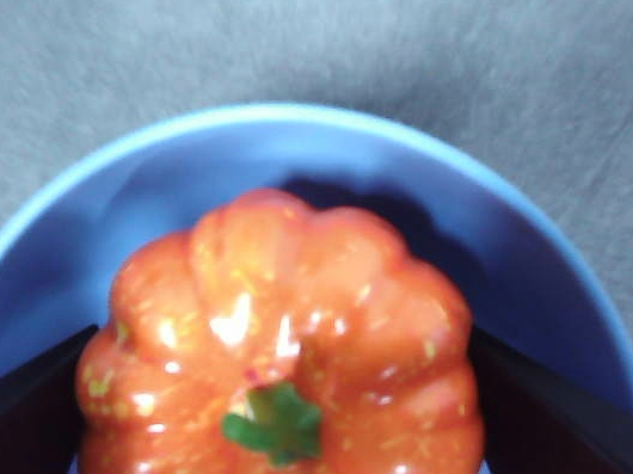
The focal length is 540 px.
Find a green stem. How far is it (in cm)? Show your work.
Position in the image: (275, 422)
Edges: (246, 399), (310, 457)
Size in pixels = sqrt((310 - 246)^2 + (457 - 399)^2) = 86 px
True size: about 1.4 cm
Depth = focal length * true size / size in pixels = 540 * 1.4 / 86 = 8.8 cm
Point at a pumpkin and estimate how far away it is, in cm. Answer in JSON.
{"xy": [280, 345], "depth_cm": 9.1}
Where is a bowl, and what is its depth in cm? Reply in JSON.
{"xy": [30, 275], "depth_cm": 11.4}
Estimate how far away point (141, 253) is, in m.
0.103
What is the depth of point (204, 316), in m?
0.092
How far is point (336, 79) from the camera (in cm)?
15.8
